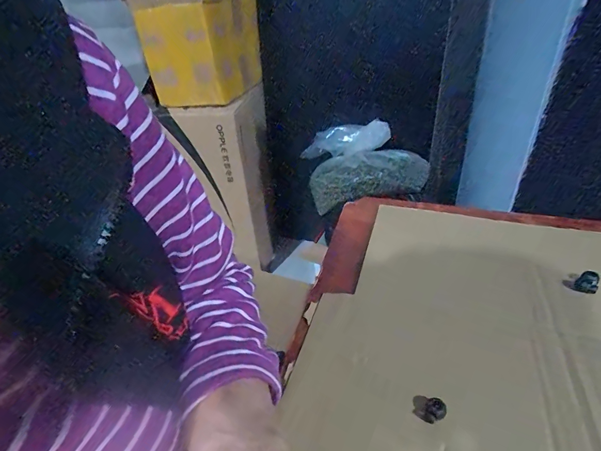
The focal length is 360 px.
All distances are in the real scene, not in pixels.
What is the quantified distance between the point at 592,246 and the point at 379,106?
54.9 cm

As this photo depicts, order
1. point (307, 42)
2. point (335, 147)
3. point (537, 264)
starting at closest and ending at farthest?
point (537, 264), point (307, 42), point (335, 147)

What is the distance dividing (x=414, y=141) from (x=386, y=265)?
0.56 meters

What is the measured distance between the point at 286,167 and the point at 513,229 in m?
0.63

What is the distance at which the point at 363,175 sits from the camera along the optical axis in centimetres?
88.0

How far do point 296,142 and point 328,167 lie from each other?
129 millimetres

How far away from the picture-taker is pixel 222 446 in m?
0.19

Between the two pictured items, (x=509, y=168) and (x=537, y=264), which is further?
(x=509, y=168)

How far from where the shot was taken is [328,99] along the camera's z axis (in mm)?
878

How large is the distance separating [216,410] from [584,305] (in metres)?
0.37

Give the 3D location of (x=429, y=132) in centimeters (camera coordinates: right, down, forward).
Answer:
(30.2, -21.8, 84.3)

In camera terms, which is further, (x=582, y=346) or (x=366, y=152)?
(x=366, y=152)

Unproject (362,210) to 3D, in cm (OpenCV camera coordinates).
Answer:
(9.3, -2.2, 53.5)

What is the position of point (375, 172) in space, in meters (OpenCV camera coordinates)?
(0.184, -0.130, 0.883)

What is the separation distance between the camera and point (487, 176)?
77.8 centimetres

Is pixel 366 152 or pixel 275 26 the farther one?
pixel 366 152

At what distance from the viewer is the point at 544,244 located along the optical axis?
1.413 ft

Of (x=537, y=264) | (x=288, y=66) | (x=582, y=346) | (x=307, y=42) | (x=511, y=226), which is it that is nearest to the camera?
(x=582, y=346)

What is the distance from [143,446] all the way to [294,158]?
2.922 ft

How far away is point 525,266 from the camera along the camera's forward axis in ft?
1.35

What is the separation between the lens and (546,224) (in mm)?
492

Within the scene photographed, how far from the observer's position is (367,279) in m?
0.44

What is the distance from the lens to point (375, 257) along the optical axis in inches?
18.03
